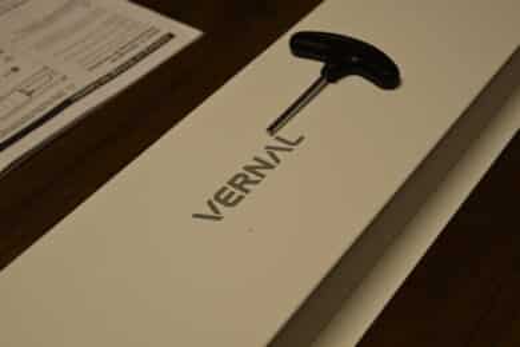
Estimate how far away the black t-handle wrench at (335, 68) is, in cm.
47.9
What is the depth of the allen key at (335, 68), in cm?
47.9
